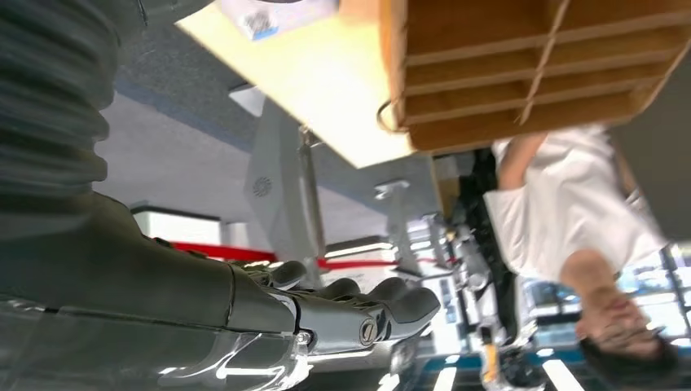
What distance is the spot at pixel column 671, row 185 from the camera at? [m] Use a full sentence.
Relative to the camera, the spot at pixel column 671, row 185 sits at a depth of 0.315 meters.

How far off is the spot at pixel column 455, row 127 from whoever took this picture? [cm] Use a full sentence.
The spot at pixel column 455, row 127 appears at a camera distance of 29.8 centimeters.

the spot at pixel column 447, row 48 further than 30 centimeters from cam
no

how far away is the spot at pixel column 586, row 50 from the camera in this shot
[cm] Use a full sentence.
The camera sees the spot at pixel column 586, row 50 at a depth of 24.9 centimeters.

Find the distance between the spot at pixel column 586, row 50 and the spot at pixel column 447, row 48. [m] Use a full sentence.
The spot at pixel column 586, row 50 and the spot at pixel column 447, row 48 sit about 0.107 meters from each other.

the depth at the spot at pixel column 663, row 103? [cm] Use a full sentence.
From the viewpoint of this photo, the spot at pixel column 663, row 103 is 34.0 centimeters away.

